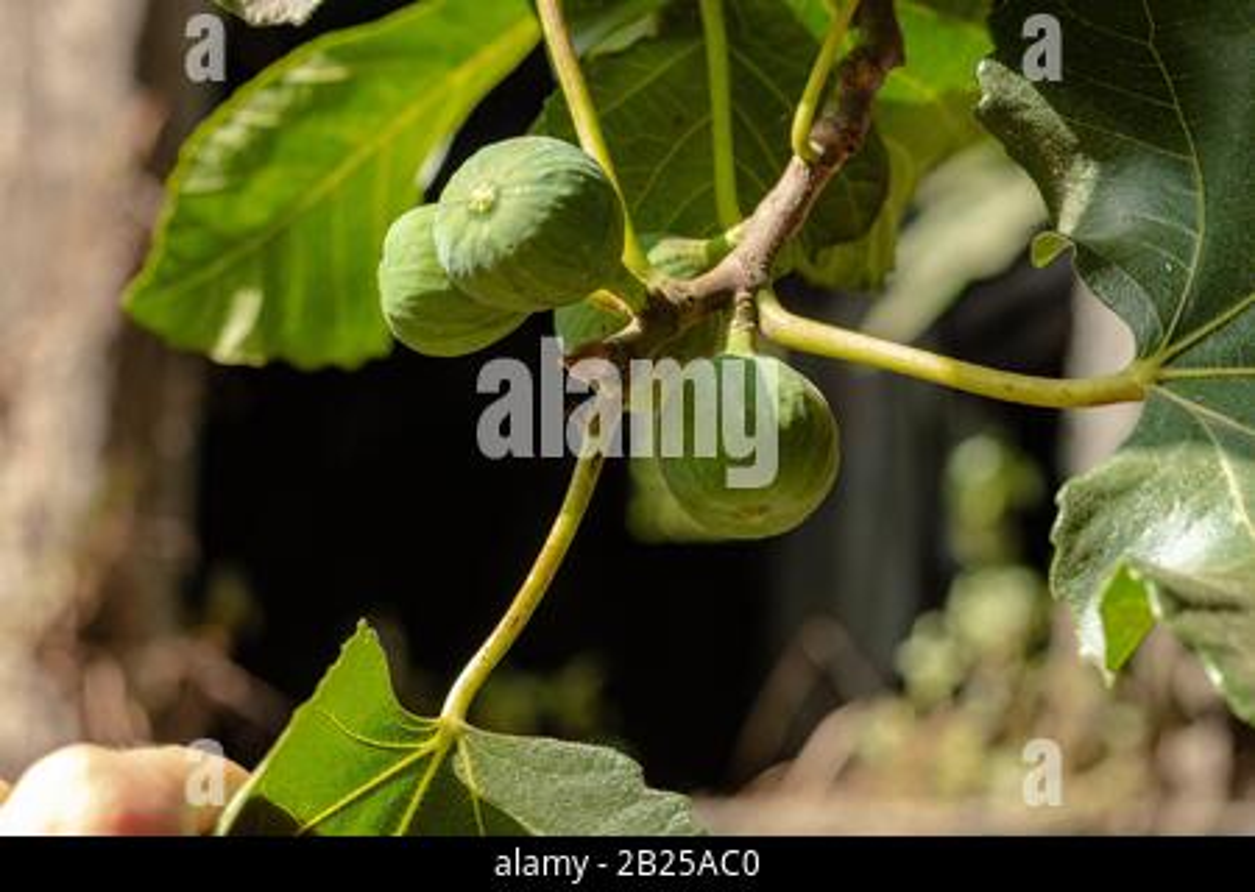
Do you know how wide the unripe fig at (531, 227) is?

3.5 centimetres or so.

